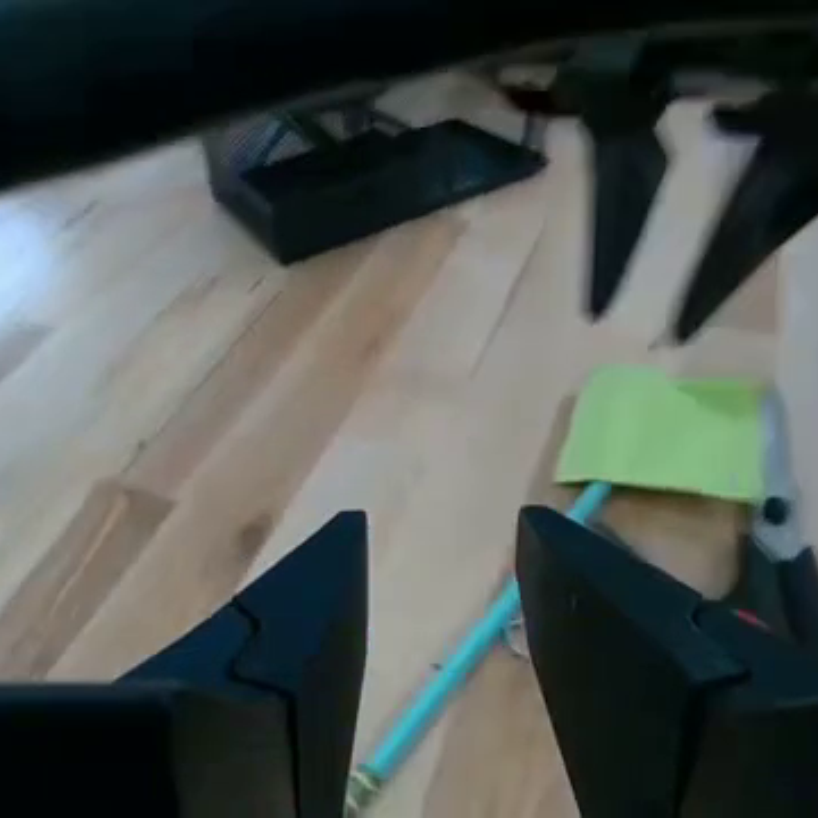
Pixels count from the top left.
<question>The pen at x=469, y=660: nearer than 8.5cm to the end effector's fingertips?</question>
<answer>No.</answer>
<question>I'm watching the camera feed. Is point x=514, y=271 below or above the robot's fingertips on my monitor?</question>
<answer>Above.</answer>
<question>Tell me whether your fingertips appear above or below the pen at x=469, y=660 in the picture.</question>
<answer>Above.</answer>
